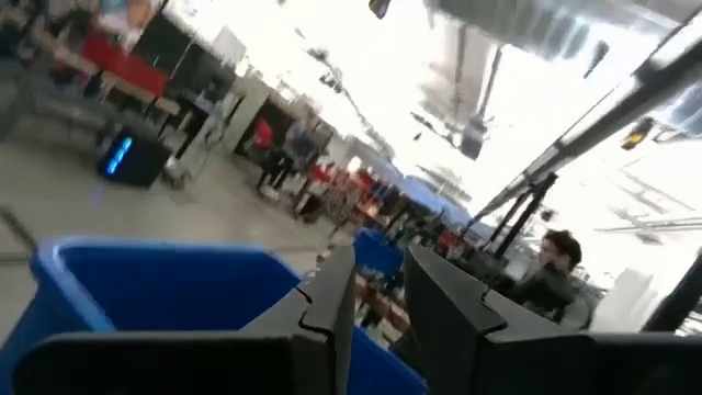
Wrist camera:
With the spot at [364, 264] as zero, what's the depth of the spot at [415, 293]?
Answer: -212.8 centimeters.
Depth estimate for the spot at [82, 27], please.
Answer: 288.0 centimeters.
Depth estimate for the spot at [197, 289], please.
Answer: 55.4 centimeters.
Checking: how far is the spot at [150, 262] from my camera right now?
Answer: 45.6 centimeters.
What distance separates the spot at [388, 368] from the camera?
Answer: 60.1 centimeters.
